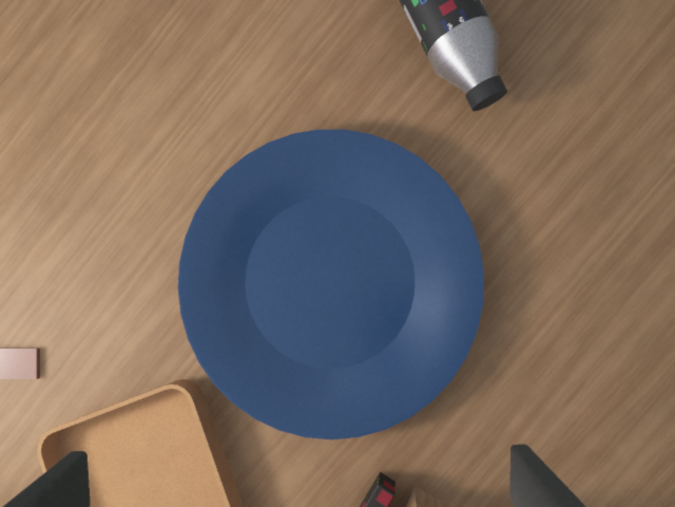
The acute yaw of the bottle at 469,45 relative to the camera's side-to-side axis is 65 deg.
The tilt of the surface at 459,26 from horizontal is 7 deg.
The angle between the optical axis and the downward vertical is 8 deg.
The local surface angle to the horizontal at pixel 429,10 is 35 deg.
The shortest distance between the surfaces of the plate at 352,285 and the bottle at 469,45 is 5.5 centimetres.
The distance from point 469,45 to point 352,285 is 21.1 centimetres.
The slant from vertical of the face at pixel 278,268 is 90 deg.
